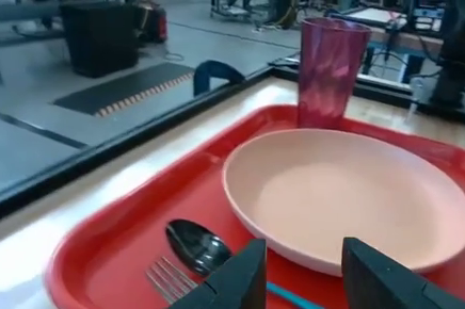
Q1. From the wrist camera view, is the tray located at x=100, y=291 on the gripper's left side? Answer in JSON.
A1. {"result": true}

